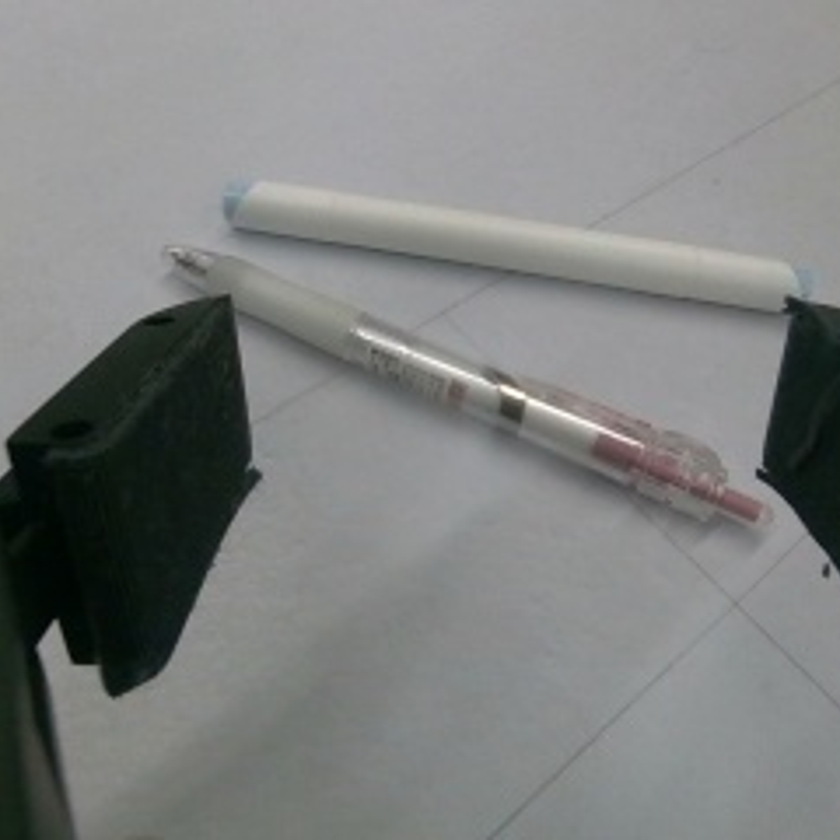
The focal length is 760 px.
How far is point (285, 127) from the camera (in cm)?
21.9
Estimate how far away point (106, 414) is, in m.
0.078
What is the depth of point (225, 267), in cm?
18.1
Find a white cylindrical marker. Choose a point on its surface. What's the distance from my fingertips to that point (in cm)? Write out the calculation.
Where the fingertips would meet: pixel (491, 387), depth ≈ 10.8 cm
White cylindrical marker: pixel (512, 239), depth ≈ 18.8 cm
Forward = object depth - fingertip depth = 18.8 - 10.8 = 8.0 cm
Right of the fingertips ≈ 0.9 cm
Down from the fingertips ≈ -4.0 cm
Straight-line distance = √(forward² + right² + down²) = √(8.0² + 0.9² + (-4.0)²) = 9.0 cm
